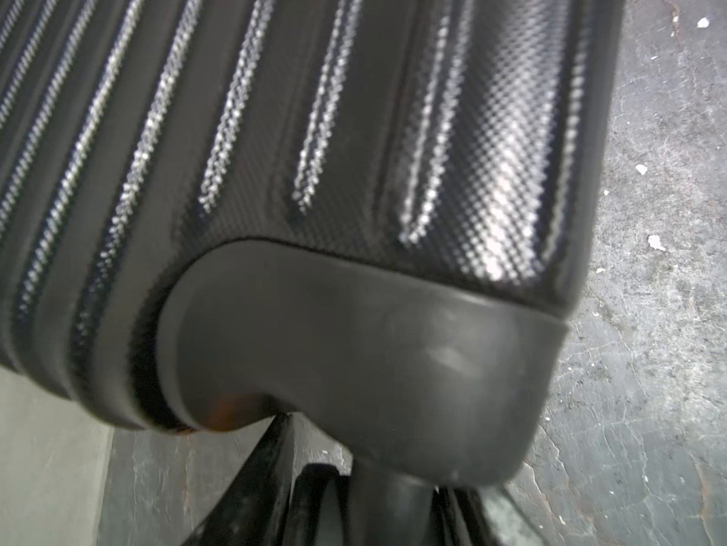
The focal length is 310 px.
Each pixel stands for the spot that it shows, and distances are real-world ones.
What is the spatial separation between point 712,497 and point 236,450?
352mm

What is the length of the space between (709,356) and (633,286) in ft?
0.184

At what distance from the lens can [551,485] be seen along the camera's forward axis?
0.216m

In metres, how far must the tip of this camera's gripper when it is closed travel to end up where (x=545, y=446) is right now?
0.190

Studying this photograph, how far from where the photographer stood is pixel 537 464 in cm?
22.0

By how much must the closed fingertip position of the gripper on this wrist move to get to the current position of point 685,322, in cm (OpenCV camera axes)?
(21.4, -1.7, 10.6)

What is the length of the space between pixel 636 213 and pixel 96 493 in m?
0.579

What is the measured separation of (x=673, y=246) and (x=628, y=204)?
0.124 ft

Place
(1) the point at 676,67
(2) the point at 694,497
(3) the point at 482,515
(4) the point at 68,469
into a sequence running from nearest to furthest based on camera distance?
1. (3) the point at 482,515
2. (2) the point at 694,497
3. (1) the point at 676,67
4. (4) the point at 68,469

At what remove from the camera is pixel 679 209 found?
21.0 cm

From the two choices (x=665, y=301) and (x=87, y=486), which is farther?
(x=87, y=486)

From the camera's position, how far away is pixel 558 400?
22.1 cm

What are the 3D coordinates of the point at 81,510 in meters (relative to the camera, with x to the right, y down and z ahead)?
(-0.316, 0.249, 0.349)

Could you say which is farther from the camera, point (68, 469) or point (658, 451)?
point (68, 469)

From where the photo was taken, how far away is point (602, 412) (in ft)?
0.694

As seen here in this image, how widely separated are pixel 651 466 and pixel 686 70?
26.1 centimetres

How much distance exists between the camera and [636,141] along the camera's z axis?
223 millimetres

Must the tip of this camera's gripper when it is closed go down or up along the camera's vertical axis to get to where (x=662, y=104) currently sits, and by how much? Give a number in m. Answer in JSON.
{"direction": "up", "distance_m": 0.164}

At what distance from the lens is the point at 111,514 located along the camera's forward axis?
337 mm

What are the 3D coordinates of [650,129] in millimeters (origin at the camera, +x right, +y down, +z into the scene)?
(211, -99, 221)

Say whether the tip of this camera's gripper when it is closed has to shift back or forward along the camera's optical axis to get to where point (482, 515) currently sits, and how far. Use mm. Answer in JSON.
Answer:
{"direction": "back", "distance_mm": 30}

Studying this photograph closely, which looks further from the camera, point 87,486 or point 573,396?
point 87,486

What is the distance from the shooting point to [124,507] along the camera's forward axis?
0.332 metres

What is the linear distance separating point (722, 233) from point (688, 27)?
14.8 cm

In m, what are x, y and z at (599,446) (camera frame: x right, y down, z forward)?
(0.160, 0.110, 0.210)

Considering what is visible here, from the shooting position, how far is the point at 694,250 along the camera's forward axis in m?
0.205

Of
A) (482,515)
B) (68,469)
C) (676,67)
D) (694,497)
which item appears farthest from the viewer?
(68,469)
